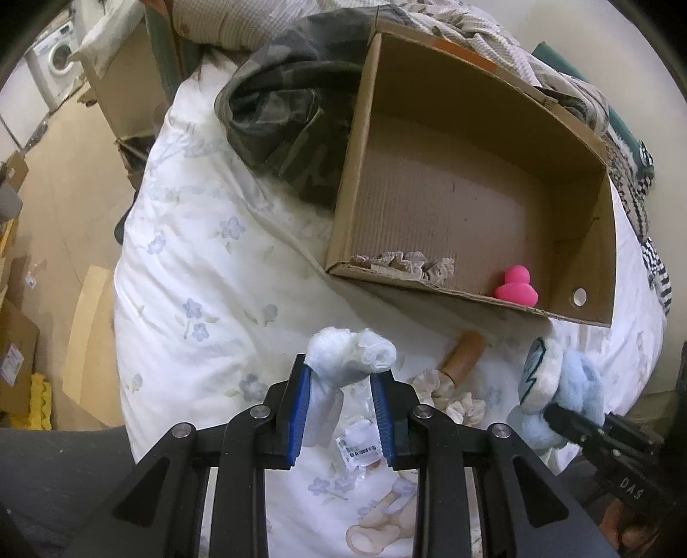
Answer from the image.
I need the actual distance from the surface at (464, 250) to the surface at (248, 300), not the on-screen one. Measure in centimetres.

20.0

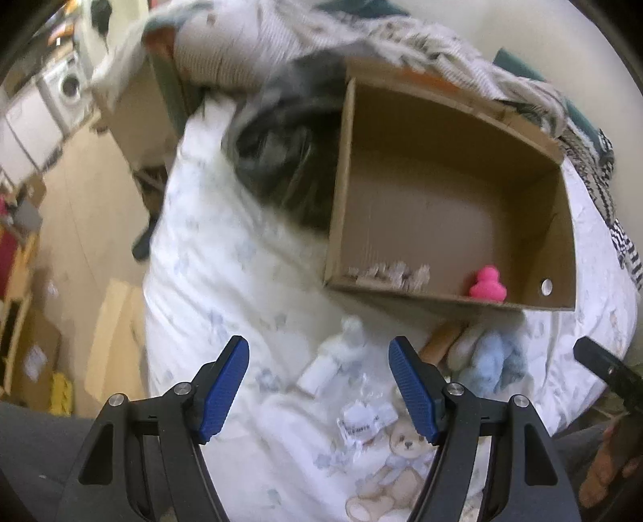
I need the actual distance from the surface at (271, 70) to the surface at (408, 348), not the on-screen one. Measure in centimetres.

44.2

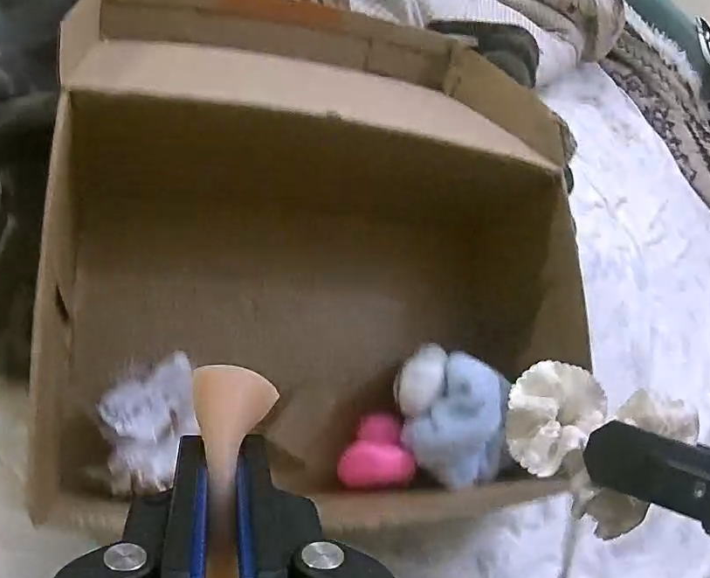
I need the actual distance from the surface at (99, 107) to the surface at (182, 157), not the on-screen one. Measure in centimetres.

6.1

